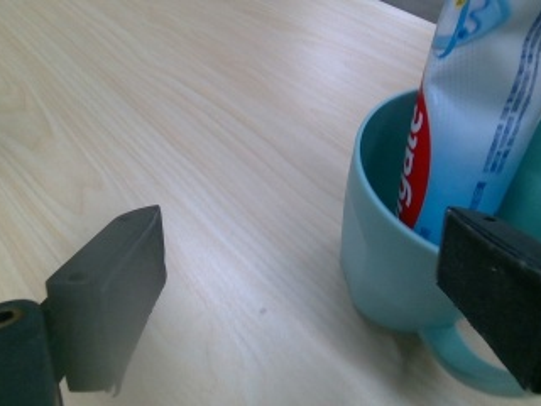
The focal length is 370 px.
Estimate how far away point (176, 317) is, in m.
0.207
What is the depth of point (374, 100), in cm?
30.3
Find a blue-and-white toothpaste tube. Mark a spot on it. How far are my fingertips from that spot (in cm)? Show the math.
Where the fingertips would meet: pixel (297, 224), depth: about 11.2 cm
Blue-and-white toothpaste tube: pixel (506, 41), depth: about 13.0 cm
Forward = object depth - fingertip depth = 13.0 - 11.2 = 1.8 cm
Right of the fingertips: about 7.6 cm
Down from the fingertips: about -6.4 cm
Straight-line distance = sqrt(forward^2 + right^2 + down^2) = sqrt(1.8^2 + 7.6^2 + (-6.4)^2) = 10.1 cm
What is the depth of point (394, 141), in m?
0.172
